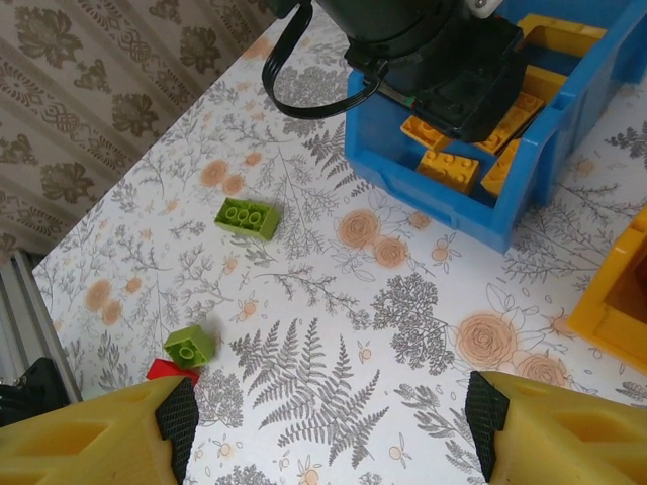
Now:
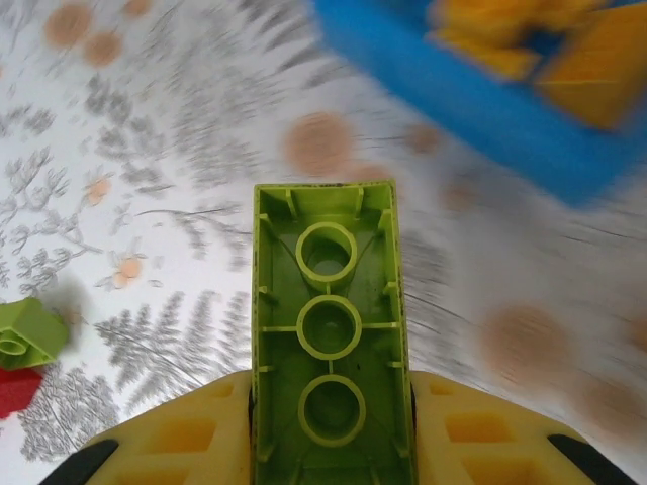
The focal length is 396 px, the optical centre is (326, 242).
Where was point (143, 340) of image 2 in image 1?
[257, 350]
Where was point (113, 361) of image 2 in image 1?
[240, 364]
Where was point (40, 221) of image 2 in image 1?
[197, 285]
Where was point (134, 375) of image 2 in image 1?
[252, 371]
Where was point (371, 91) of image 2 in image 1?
[388, 195]
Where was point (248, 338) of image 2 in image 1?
[319, 344]
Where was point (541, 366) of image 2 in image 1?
[497, 349]
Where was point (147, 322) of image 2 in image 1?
[259, 340]
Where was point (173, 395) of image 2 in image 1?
[274, 381]
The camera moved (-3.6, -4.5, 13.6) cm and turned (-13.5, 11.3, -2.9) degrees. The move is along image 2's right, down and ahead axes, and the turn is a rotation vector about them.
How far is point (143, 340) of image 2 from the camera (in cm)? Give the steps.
In image 1: (257, 350)
Lens distortion: small
Corrected for the turn = (257, 350) rotated by (13.5, -11.3, 2.9) degrees = (173, 251)
Parallax in y = 251 - 340 = -89 px
Pixels from centre = 251 - 242 = 9 px
Depth = (focal length × move down - pixels from centre × move ahead) / parallax = (396 × (-4.5) - 9 × 13.6) / (-89) = (-1782 - 122.4) / (-89) = -1904.4 / (-89) = 21.4 cm
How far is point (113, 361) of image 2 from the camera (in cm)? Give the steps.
In image 1: (240, 364)
Lens distortion: small
Corrected for the turn = (240, 364) rotated by (13.5, -11.3, 2.9) degrees = (155, 265)
Parallax in y = 265 - 361 = -96 px
Pixels from centre = 265 - 242 = 23 px
Depth = (focal length × move down - pixels from centre × move ahead) / parallax = (396 × (-4.5) - 23 × 13.6) / (-96) = (-1782 - 312.8) / (-96) = -2094.8 / (-96) = 21.8 cm
